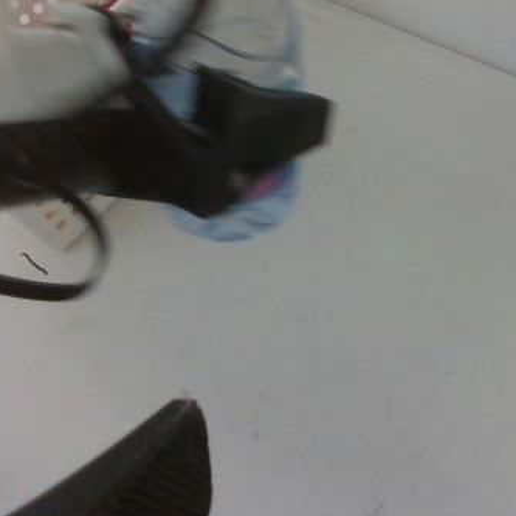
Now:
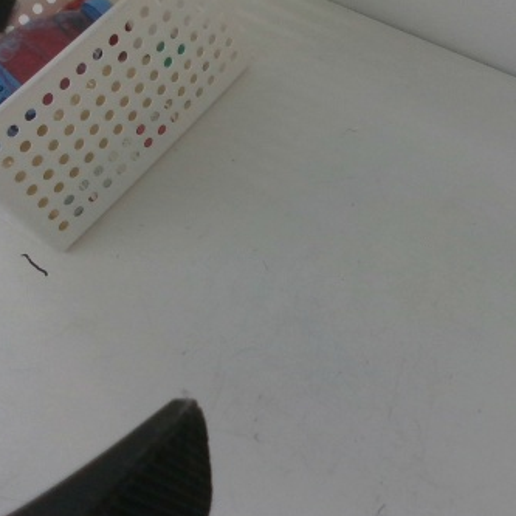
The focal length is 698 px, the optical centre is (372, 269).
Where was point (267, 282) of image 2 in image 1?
[266, 281]
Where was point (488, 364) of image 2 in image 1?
[487, 363]
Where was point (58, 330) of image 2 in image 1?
[57, 329]
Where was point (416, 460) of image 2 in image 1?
[414, 459]
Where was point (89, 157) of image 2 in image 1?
hidden
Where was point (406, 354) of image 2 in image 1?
[405, 352]
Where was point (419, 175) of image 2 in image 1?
[417, 174]
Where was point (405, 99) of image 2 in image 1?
[403, 98]
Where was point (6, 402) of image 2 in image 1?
[6, 401]
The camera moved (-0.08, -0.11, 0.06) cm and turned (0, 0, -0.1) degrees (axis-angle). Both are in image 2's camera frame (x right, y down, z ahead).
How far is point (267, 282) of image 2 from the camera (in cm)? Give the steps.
Match in image 1: (266, 281)
Lens distortion: small
Corrected for the turn = (266, 281) rotated by (0, 0, 0.1) degrees = (266, 281)
Disparity in x = 266 - 267 = -1 px, too small to triangulate
Depth by eye ≈ 52.0 cm
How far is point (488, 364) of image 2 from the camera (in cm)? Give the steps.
Match in image 1: (487, 363)
Lens distortion: small
Corrected for the turn = (487, 363) rotated by (0, 0, 0.1) degrees = (487, 363)
Disparity in x = 487 - 488 = -1 px, too small to triangulate
Depth by eye ≈ 47.4 cm
